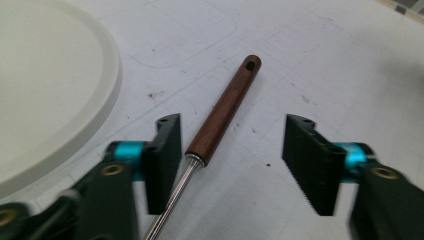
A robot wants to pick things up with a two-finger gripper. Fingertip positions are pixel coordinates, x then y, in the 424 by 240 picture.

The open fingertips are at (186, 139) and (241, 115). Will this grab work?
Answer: No

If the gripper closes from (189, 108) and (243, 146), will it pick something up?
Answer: Yes

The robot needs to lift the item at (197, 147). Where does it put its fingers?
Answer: [[207, 94], [249, 115]]

